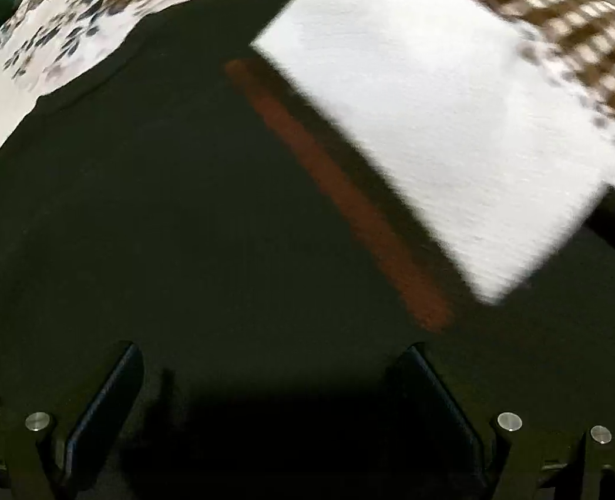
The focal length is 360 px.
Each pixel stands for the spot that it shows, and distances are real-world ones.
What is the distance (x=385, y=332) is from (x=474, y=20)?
0.556 ft

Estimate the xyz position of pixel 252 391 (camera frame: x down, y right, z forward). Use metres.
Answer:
(0.062, -0.023, 0.147)

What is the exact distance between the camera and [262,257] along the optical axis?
16.5 cm

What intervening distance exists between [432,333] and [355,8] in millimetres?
182

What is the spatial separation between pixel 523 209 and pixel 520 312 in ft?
0.146

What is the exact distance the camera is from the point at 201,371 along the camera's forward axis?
154 mm

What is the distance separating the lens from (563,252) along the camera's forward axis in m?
0.132

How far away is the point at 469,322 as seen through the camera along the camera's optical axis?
140 mm

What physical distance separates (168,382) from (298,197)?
0.108m

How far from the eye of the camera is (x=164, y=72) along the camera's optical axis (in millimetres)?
224

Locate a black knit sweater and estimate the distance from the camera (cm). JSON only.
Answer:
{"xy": [168, 199], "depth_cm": 18.5}

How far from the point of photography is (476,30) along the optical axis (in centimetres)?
15.1

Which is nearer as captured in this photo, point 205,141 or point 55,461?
point 55,461

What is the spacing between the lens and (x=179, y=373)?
0.507 ft

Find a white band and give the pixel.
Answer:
(433, 111)

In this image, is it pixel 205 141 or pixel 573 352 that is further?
pixel 205 141

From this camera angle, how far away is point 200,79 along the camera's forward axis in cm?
21.2

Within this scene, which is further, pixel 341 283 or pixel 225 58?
pixel 225 58

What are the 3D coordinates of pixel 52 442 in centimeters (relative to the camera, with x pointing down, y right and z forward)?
(4.6, -5.9, 6.0)
